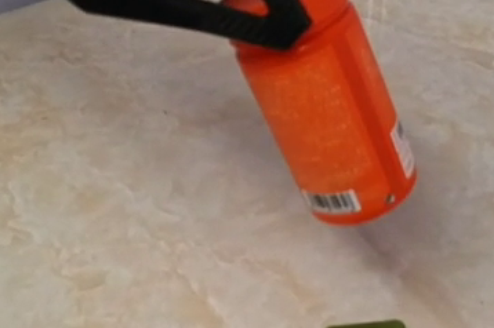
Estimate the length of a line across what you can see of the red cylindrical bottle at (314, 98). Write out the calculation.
Real span: about 5.1 cm
Endpoints: (266, 120), (378, 70)
Apparent span = sqrt((378 - 266)^2 + (120 - 70)^2) = 123 px
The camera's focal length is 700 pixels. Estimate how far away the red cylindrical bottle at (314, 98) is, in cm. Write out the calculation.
Distance from the camera = focal length * real span / apparent span = 700 * 5.1 / 123 = 29.0 cm
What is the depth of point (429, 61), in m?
0.573
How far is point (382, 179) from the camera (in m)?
0.302
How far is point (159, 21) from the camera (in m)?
0.238
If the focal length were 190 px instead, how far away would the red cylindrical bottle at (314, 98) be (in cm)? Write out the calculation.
Distance from the camera = focal length * real span / apparent span = 190 * 5.1 / 123 = 7.9 cm
